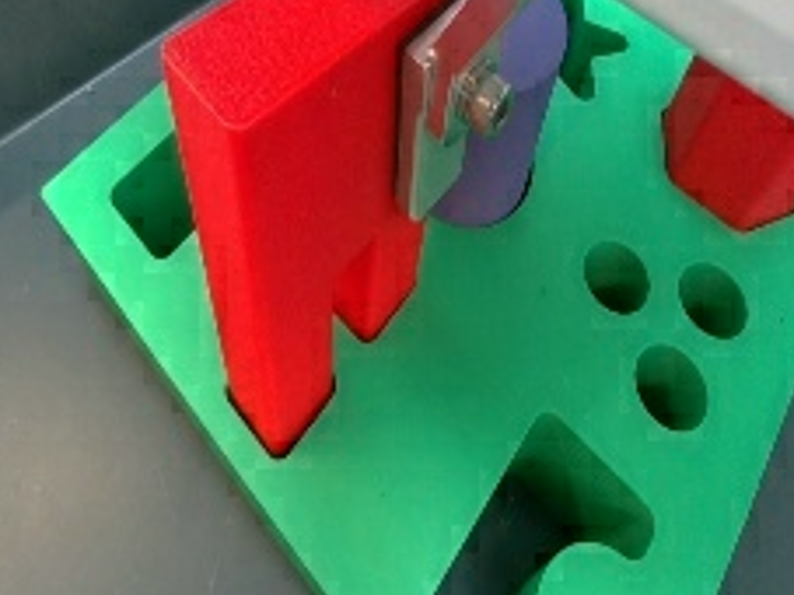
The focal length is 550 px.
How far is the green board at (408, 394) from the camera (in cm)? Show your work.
Actual span: about 16.7 cm
Endpoints: (258, 501), (682, 199)
Apparent span = sqrt((682 - 258)^2 + (501 - 199)^2) = 521 px
Distance = focal length * actual span / apparent span = 550 * 16.7 / 521 = 17.6 cm
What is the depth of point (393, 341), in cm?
17.5
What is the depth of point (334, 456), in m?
0.160
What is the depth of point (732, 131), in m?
0.177
